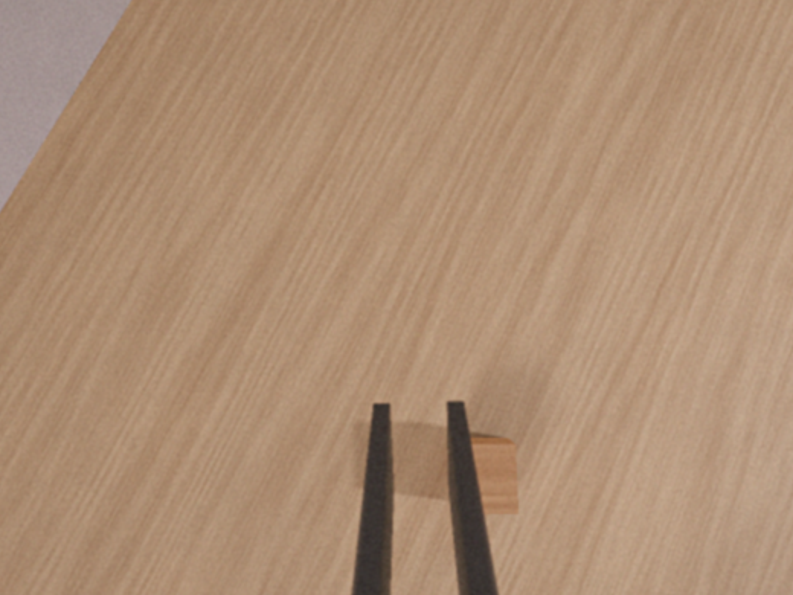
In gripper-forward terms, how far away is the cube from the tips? 21.6 centimetres
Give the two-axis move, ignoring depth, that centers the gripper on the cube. Right 4.9 centimetres and down 14.9 centimetres
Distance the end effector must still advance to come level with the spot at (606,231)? 31.0 centimetres
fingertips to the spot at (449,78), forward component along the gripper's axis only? 36.1 centimetres
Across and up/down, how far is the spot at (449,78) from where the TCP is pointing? Right 2.6 centimetres and up 7.0 centimetres
